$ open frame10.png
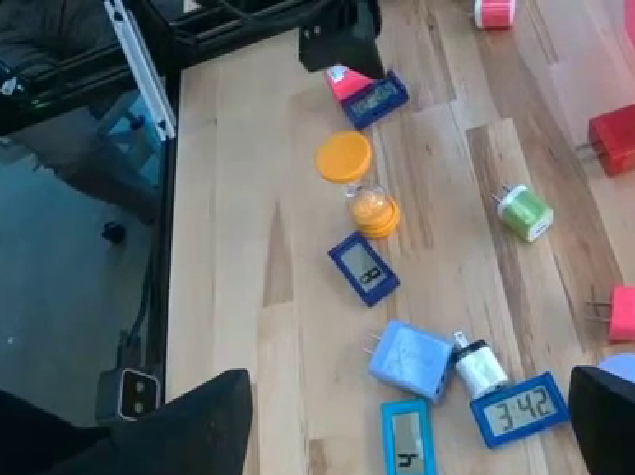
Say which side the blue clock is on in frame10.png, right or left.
right
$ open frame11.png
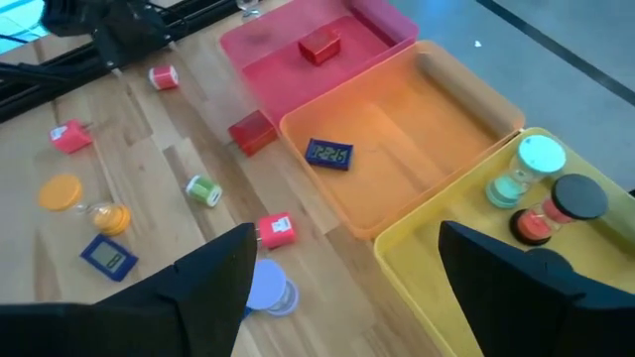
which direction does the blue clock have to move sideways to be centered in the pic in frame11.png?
right
